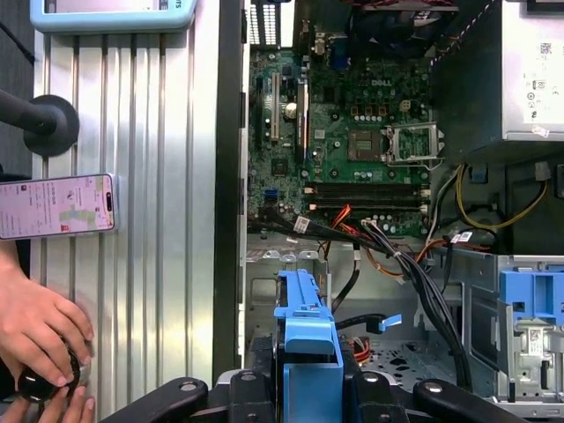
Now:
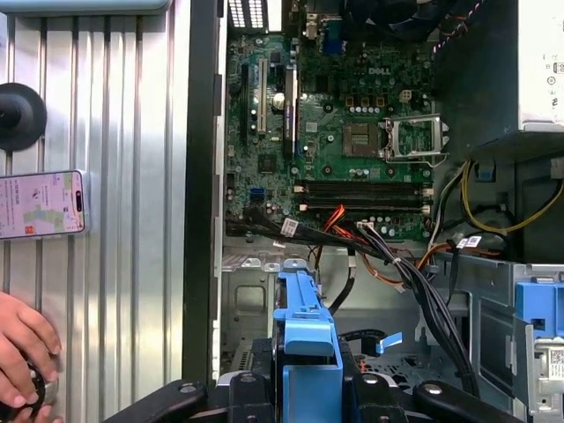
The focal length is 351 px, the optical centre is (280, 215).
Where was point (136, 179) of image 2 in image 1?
[160, 181]
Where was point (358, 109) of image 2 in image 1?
[362, 118]
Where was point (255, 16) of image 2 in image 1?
[269, 34]
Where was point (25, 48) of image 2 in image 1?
[59, 64]
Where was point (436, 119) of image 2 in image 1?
[433, 126]
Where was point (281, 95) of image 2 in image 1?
[292, 105]
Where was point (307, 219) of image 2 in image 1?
[316, 218]
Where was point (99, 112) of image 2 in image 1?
[126, 120]
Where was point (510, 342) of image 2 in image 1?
[495, 322]
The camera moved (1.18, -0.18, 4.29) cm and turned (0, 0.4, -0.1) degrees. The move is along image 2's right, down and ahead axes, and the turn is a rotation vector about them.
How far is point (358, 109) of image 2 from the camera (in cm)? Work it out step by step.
Same point in image 1: (362, 118)
Lens distortion: small
Corrected for the turn = (362, 118) rotated by (0, -0.4, 0.1) degrees = (360, 118)
Disparity in y = 118 - 109 = 9 px, too small to triangulate
Estimated depth ≈ 41.6 cm
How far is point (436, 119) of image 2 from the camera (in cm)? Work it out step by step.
Same point in image 1: (433, 126)
Lens distortion: small
Corrected for the turn = (433, 126) rotated by (0, -0.4, 0.1) degrees = (430, 127)
Disparity in y = 127 - 119 = 8 px, too small to triangulate
Estimated depth ≈ 39.2 cm
